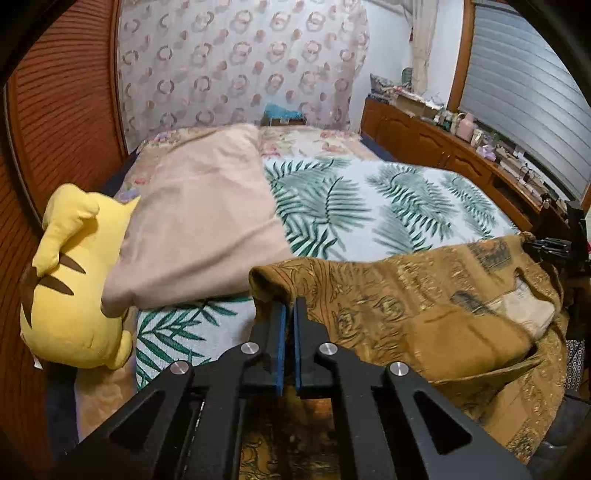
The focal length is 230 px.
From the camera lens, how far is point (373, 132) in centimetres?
199.1

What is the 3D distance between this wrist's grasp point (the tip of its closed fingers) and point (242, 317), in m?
0.037

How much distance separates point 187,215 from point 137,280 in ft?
0.221

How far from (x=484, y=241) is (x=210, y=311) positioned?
35.4 centimetres

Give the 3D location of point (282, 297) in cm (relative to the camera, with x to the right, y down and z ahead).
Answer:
(-0.4, 2.4, 11.5)

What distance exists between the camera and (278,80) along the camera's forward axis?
162.3 centimetres

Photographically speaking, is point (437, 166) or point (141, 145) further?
point (437, 166)

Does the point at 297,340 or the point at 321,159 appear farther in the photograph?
the point at 321,159

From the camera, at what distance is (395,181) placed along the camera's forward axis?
326 mm

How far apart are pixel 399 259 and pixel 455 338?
0.089 meters

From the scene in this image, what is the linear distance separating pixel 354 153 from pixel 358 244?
114.1 centimetres

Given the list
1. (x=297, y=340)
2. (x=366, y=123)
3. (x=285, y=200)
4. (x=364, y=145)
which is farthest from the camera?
(x=366, y=123)

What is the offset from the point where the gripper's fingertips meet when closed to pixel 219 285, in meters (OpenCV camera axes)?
(-0.048, -0.010, 0.020)

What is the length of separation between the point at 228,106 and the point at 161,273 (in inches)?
79.85

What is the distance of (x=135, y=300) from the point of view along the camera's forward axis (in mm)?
135

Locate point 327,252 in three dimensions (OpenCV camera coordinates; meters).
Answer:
(0.032, 0.002, 0.197)

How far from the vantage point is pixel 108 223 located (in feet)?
1.158

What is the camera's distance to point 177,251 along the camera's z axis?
154mm

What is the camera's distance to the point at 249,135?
251 millimetres

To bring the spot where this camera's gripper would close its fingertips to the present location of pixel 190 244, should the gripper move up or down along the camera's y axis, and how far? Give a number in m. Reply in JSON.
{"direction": "up", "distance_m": 0.038}

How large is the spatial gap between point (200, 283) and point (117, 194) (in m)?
0.691

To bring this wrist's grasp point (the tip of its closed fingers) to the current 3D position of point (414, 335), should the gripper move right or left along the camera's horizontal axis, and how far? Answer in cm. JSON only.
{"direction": "right", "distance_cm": 9.0}

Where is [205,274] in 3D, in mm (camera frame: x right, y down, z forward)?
(-58, 17, 149)

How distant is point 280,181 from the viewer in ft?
0.892

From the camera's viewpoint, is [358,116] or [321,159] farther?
[358,116]

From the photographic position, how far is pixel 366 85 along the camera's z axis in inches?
71.74

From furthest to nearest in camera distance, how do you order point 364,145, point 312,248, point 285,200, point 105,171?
point 364,145 → point 105,171 → point 285,200 → point 312,248
